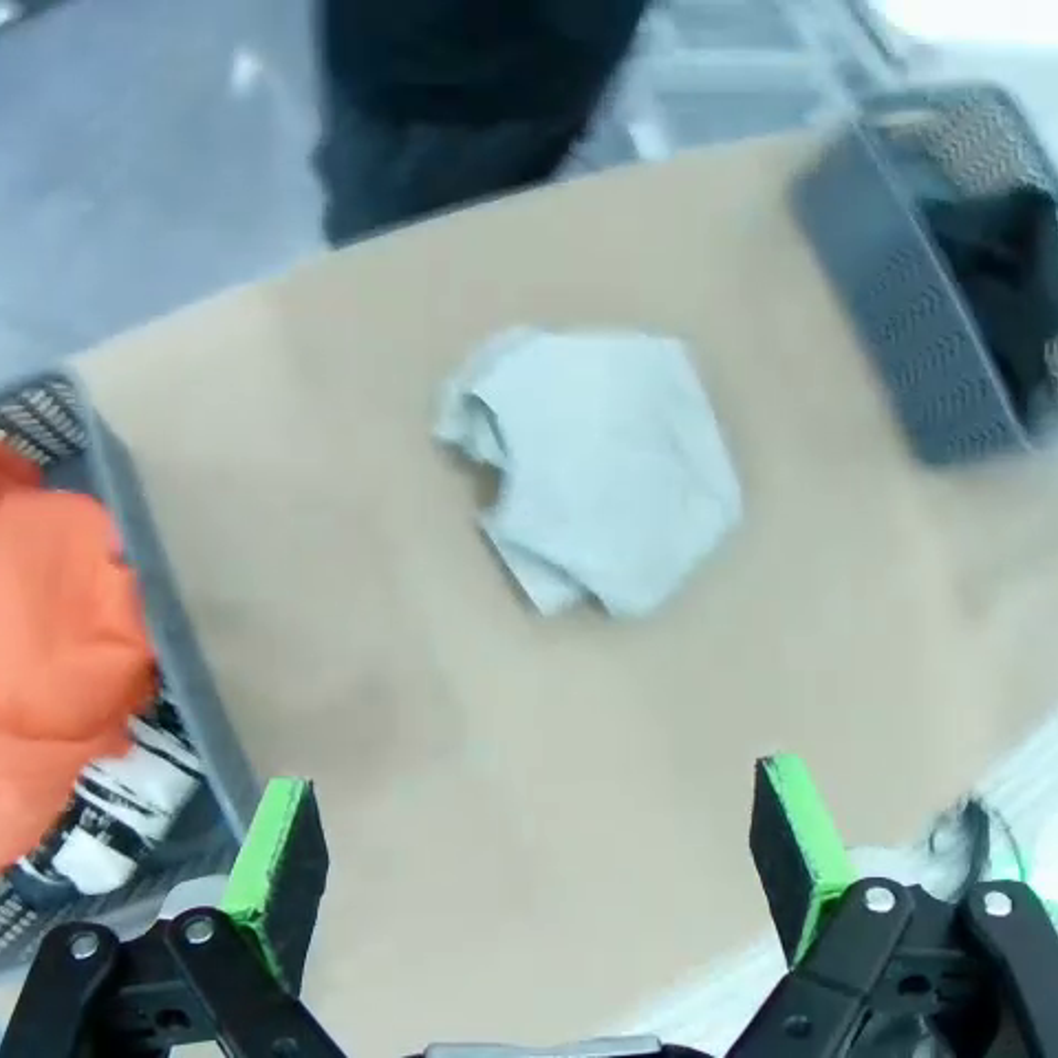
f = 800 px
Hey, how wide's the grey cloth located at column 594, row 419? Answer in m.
0.173
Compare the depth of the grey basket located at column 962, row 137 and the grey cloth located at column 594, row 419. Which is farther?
grey basket
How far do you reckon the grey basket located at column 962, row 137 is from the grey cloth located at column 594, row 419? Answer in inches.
19.3
